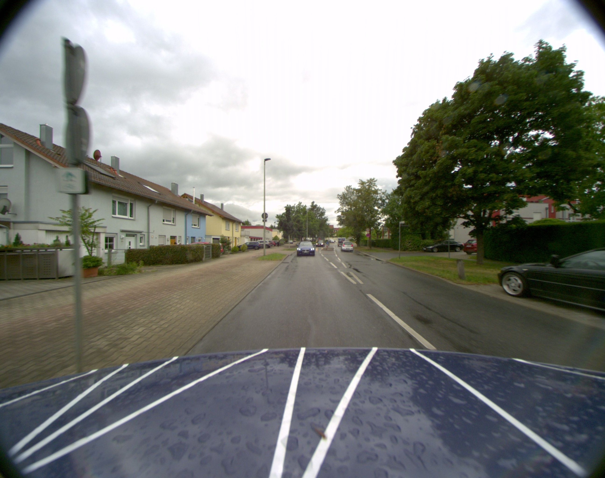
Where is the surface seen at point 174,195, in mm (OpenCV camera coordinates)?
(-15816, -5610, 25994)

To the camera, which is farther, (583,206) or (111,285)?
(583,206)

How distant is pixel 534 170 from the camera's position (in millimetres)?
8879

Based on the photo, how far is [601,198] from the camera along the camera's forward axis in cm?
1574

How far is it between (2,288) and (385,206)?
3212 centimetres

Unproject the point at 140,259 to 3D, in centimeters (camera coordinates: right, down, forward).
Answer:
(-979, 106, 1271)

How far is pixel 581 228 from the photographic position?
33.2 feet

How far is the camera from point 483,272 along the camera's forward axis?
940 cm

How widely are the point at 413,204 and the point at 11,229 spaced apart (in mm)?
19156

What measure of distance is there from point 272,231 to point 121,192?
6251cm

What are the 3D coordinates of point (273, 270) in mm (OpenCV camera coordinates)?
(-1609, 1562, 11311)

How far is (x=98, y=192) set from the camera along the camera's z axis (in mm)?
13414

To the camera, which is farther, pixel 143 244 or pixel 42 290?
pixel 143 244

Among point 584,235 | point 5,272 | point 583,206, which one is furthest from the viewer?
point 583,206

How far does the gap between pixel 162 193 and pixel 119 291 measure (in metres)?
19.2

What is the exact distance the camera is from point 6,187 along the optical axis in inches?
496

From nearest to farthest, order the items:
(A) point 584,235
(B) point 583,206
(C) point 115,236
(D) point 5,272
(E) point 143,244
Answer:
(D) point 5,272 < (A) point 584,235 < (C) point 115,236 < (E) point 143,244 < (B) point 583,206

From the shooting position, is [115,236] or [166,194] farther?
[166,194]

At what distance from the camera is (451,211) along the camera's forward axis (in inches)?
517

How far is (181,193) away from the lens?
2789 cm

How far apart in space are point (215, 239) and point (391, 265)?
23874 mm

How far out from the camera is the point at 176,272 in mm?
10492

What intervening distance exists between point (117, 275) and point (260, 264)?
6984 millimetres
